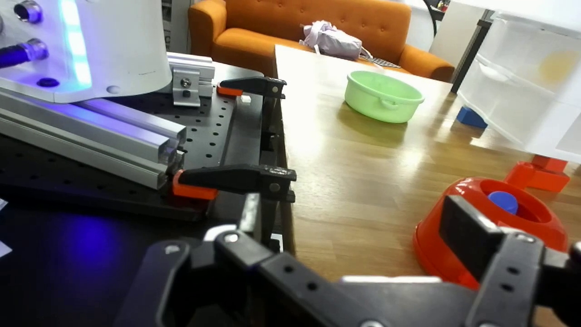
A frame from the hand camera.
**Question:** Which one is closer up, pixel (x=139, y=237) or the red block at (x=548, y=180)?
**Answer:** pixel (x=139, y=237)

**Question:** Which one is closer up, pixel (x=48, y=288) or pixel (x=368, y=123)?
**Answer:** pixel (x=48, y=288)

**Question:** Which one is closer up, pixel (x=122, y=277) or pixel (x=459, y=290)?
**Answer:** pixel (x=459, y=290)

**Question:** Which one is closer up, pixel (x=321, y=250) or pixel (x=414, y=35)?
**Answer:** pixel (x=321, y=250)

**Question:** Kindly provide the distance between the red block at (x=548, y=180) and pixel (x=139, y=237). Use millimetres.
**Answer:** 587 mm

